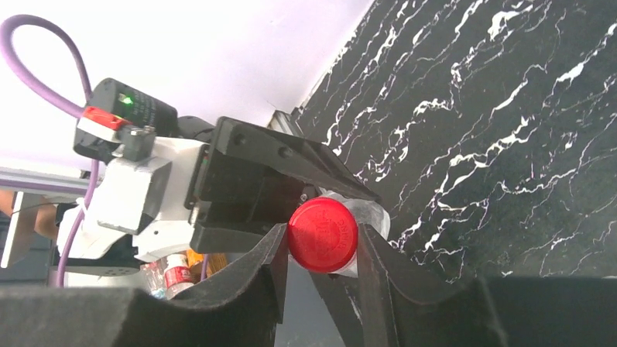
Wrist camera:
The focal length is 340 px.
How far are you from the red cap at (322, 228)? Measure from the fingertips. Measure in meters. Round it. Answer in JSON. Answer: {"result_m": 0.01}
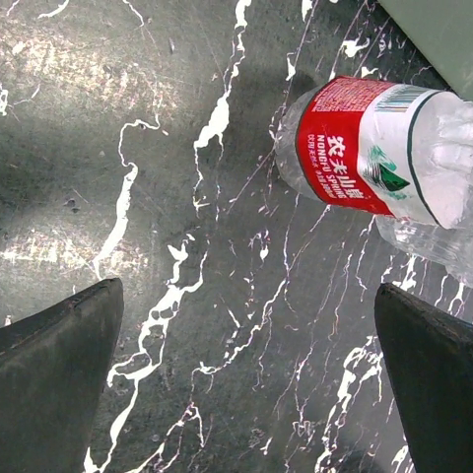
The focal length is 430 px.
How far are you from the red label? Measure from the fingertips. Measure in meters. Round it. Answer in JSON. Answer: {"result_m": 0.10}
